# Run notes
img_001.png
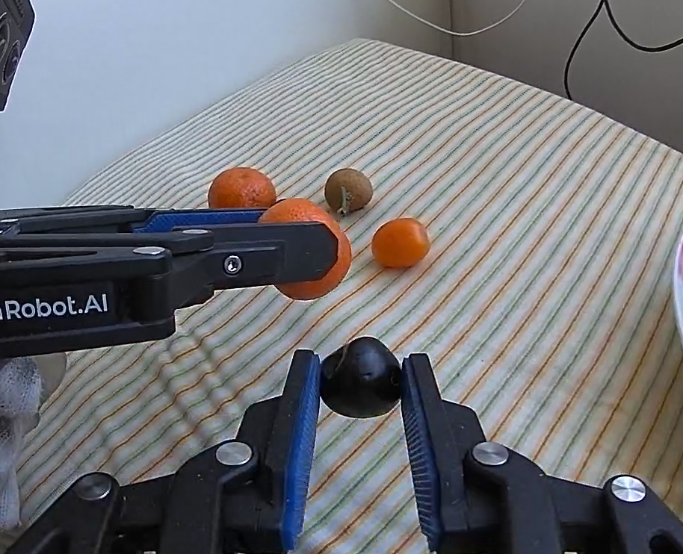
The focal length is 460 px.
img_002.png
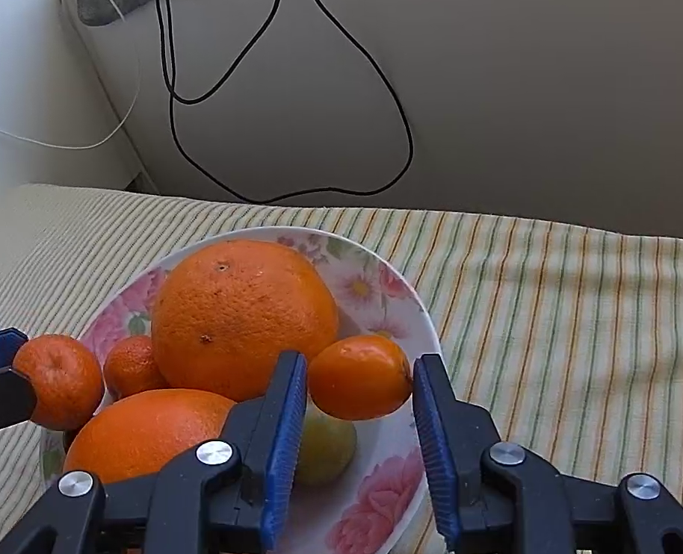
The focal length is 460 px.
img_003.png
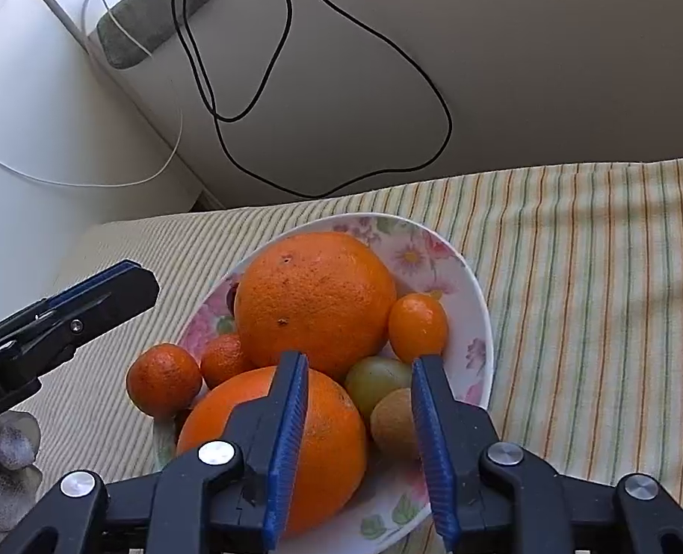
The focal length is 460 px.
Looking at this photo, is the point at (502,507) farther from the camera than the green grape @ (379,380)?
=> No.
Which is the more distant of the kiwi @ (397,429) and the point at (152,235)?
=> The point at (152,235).
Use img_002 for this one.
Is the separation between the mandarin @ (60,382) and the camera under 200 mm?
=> Yes.
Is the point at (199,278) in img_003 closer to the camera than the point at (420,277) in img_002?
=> No.
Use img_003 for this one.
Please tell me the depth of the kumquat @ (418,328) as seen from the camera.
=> Approximately 175 mm.
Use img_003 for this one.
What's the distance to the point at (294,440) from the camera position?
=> Approximately 96 mm.
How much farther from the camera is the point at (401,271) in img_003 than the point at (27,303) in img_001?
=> 149 mm.
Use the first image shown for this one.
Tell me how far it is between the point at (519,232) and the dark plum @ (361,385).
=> Approximately 153 mm.
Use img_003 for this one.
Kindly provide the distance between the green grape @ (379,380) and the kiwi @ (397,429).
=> Approximately 23 mm.
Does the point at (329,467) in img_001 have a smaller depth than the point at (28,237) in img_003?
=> Yes.
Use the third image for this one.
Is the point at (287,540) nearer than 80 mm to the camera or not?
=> No.
